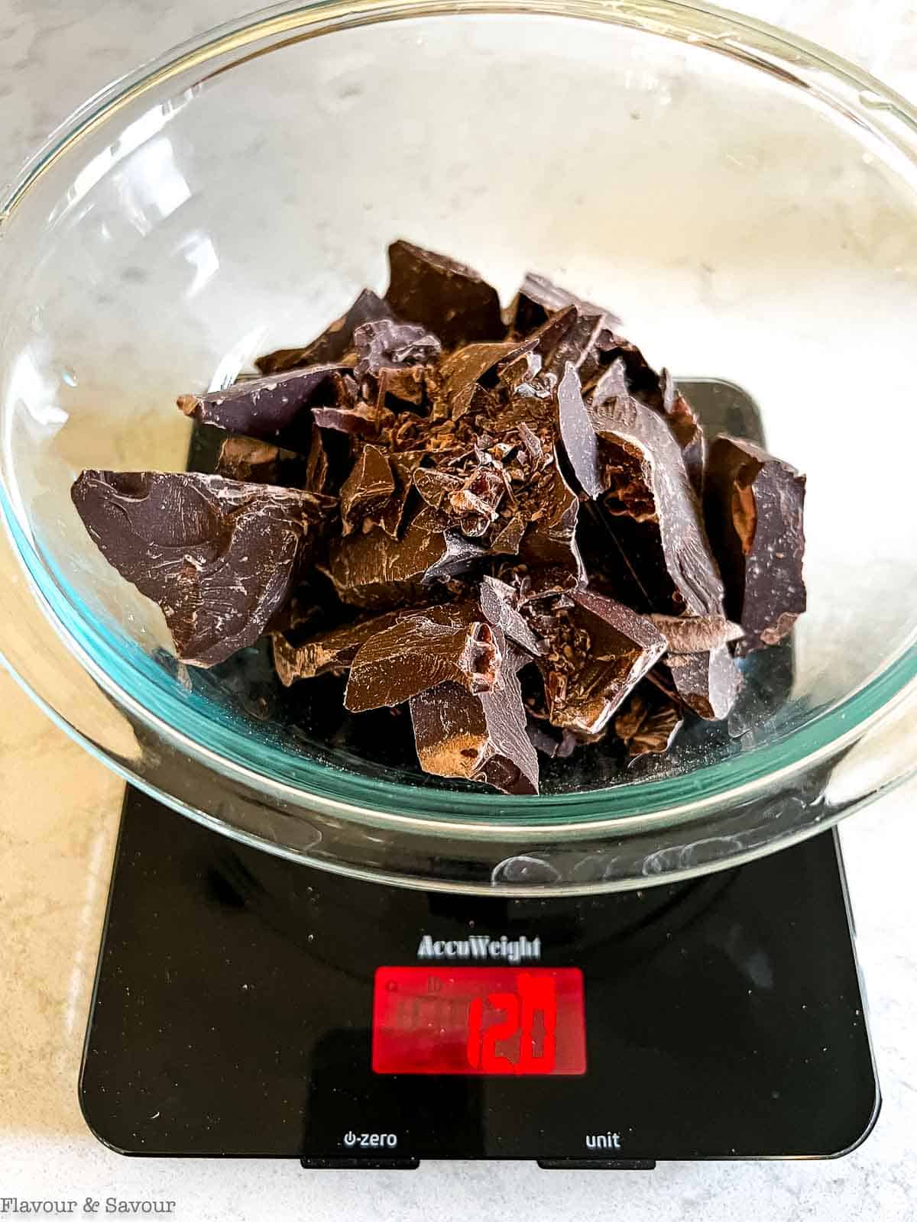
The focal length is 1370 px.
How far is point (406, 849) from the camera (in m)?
0.257
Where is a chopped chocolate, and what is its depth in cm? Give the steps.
Position in the image: (470, 529)
Edges: (85, 474), (800, 578)
Size in the image = sqrt((800 - 85)^2 + (578 - 474)^2) = 723 px
True size ≈ 13.9 cm
Depth = focal length * true size / size in the image = 1370 * 13.9 / 723 = 26.3 cm
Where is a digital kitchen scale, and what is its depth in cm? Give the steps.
Position in the image: (471, 1016)
Edges: (98, 997), (862, 1028)
Size in the image = sqrt((862 - 98)^2 + (1028 - 997)^2) = 765 px
True size ≈ 16.3 cm
Depth = focal length * true size / size in the image = 1370 * 16.3 / 765 = 29.2 cm
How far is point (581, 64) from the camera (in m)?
0.322
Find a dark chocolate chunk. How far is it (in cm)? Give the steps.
Position in the image: (199, 551)
Edges: (72, 490), (290, 593)
Size in the image = sqrt((290 - 72)^2 + (593 - 490)^2) = 241 px
True size ≈ 4.6 cm
Depth = focal length * true size / size in the image = 1370 * 4.6 / 241 = 26.1 cm
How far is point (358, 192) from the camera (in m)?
0.346
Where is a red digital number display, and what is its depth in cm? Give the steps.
Position in the image: (478, 1019)
Edges: (373, 1019), (584, 1022)
Size in the image = sqrt((584 - 373)^2 + (1022 - 1019)^2) = 211 px
True size ≈ 4.5 cm
Depth = focal length * true size / size in the image = 1370 * 4.5 / 211 = 29.2 cm
